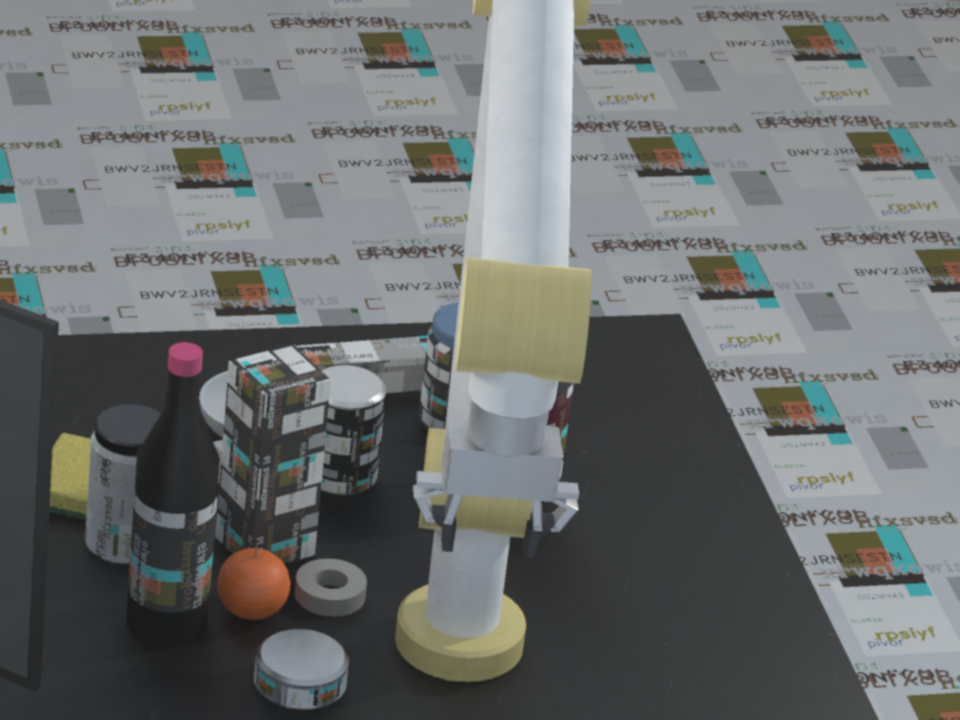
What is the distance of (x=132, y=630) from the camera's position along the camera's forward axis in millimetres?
3735

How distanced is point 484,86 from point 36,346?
0.51 m

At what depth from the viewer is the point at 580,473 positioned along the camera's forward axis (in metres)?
4.04

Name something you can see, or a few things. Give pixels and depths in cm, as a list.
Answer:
- can [301,669]: 365.9 cm

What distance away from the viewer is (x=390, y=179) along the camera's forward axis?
588.5 centimetres

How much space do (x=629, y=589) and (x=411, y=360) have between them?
38.9 centimetres

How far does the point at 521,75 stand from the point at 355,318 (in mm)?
2210

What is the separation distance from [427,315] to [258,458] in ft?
5.96

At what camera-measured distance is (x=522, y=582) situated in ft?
12.70

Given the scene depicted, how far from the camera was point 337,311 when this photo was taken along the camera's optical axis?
5560mm

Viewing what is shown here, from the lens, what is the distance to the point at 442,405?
4039 millimetres

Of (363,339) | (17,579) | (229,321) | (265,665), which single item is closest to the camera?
(17,579)

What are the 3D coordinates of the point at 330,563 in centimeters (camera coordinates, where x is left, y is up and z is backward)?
(14.3, -19.4, -383.2)

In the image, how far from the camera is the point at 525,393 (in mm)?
3191

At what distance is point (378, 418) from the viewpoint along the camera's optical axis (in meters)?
3.93

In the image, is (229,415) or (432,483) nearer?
(432,483)

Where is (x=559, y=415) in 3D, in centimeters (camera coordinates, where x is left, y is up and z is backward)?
(-7.7, -5.4, -389.9)

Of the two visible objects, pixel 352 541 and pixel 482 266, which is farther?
pixel 352 541
